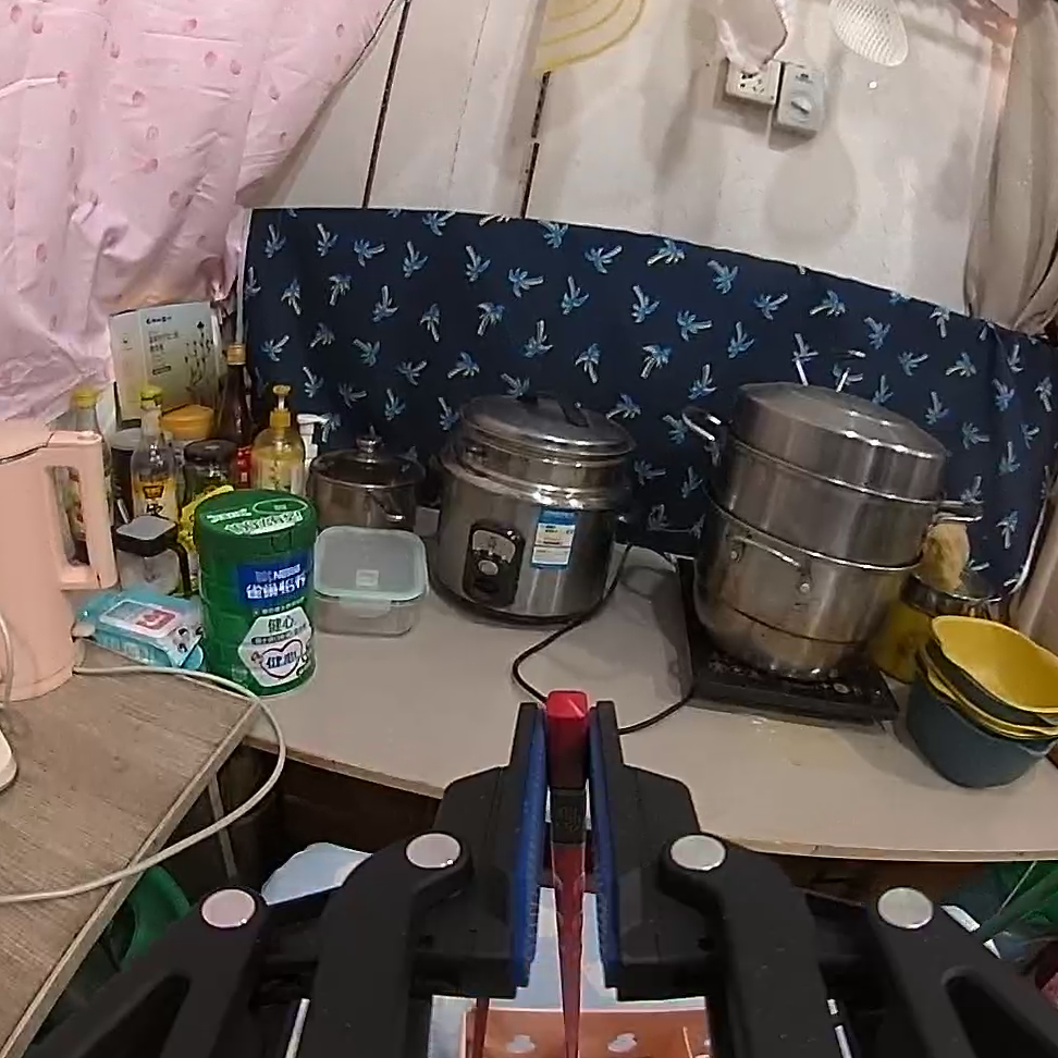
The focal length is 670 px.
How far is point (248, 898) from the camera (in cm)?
6.4
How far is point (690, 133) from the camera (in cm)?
96.3
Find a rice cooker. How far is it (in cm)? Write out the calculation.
Location: (533, 521)
Opposite edges: (442, 489), (615, 533)
Size in pixels = √((615 - 442)² + (533 - 489)²) = 179 px
Physical size ≈ 22.9 cm
Distance from the camera = focal length × physical size / size in pixels = 670 × 22.9 / 179 = 85.7 cm
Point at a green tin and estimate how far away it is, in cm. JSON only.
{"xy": [256, 592], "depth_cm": 58.7}
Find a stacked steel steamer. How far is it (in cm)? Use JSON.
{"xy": [827, 538], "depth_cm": 69.2}
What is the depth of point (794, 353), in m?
0.98
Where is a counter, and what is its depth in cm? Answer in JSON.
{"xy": [457, 712], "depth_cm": 68.6}
